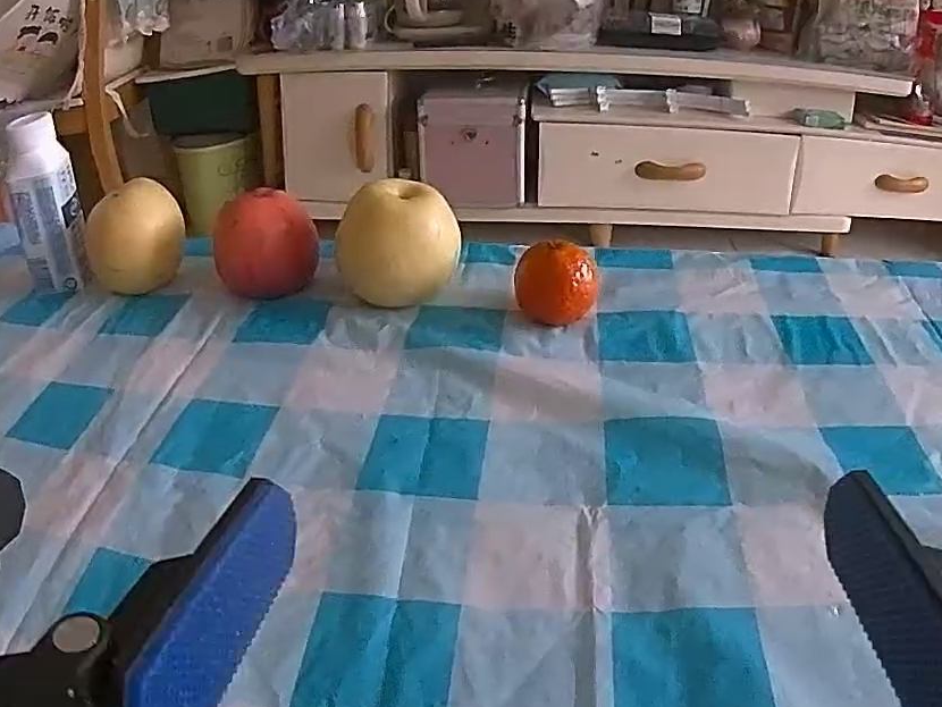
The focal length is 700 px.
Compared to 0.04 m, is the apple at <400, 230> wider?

Yes

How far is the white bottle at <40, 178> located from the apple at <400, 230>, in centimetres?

28.1 cm

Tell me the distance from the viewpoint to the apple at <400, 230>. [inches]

16.0 in

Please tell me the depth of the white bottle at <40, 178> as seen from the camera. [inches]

15.3 in

